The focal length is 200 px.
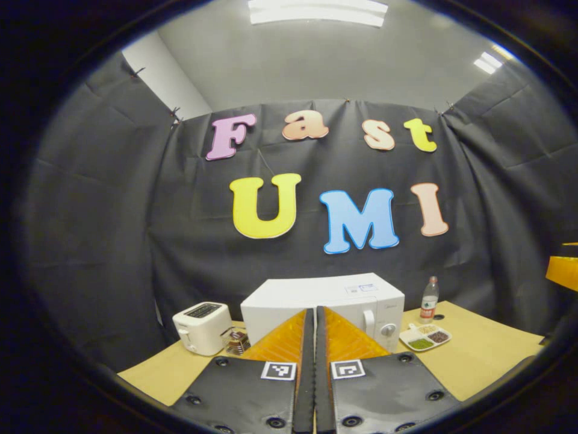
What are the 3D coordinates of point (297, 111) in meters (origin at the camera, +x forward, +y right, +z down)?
(1.048, 0.033, -0.757)

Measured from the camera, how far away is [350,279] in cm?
61.9

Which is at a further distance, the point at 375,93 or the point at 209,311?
the point at 375,93

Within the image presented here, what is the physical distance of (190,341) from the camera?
432 mm

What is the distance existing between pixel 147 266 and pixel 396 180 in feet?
4.620

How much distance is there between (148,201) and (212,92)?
2.359 m

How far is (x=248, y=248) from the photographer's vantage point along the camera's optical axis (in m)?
0.842

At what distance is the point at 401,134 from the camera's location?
0.943 m

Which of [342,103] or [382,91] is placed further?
[382,91]

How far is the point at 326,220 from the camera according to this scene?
34.02 inches

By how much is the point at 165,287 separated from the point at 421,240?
1.358 meters

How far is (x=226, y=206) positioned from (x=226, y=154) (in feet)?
1.196

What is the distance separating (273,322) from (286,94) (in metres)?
2.838

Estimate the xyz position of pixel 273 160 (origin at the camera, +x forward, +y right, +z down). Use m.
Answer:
(0.964, -0.088, -0.332)

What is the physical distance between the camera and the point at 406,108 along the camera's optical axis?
0.992m

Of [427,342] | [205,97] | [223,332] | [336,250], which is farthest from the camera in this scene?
[205,97]

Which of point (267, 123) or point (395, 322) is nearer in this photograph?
point (395, 322)

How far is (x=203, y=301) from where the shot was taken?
2.617 ft

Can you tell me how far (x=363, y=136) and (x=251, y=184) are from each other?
69.6 centimetres

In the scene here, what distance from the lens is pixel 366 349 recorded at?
0.075 metres

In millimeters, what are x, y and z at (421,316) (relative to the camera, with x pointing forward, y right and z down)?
(531, 514, 452)

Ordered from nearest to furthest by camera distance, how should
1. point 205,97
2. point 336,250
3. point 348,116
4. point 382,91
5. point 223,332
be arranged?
1. point 223,332
2. point 336,250
3. point 348,116
4. point 382,91
5. point 205,97

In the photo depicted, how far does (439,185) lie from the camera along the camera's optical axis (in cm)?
84.9
